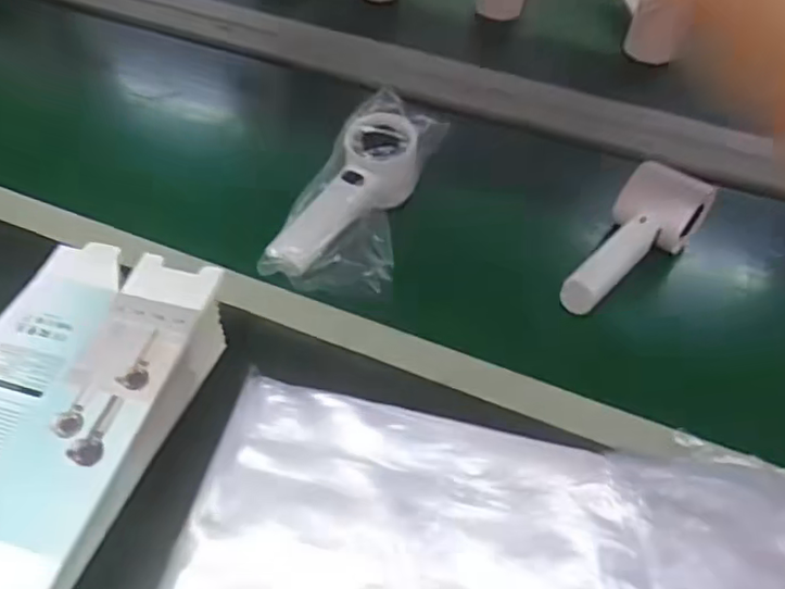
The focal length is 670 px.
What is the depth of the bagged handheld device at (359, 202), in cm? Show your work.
Opposite edges: (409, 105), (303, 291)
Real size ≈ 16.6 cm
Apparent size = sqrt((409 - 303)^2 + (291 - 105)^2) = 214 px
Depth = focal length * real size / apparent size = 670 * 16.6 / 214 = 52.0 cm
